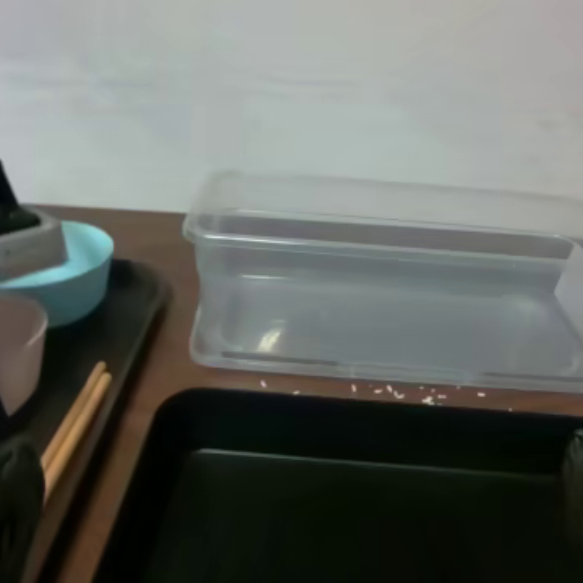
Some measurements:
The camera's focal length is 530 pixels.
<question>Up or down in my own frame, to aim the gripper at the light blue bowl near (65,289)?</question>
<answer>The gripper should go down.</answer>
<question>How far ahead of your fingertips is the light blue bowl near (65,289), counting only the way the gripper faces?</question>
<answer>Looks like 27.2 cm.</answer>
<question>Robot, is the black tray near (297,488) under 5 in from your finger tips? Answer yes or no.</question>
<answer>no</answer>
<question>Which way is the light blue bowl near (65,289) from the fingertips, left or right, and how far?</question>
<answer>16.4 cm left, roughly.</answer>
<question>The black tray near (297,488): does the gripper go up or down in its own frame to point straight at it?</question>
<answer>Move down.</answer>
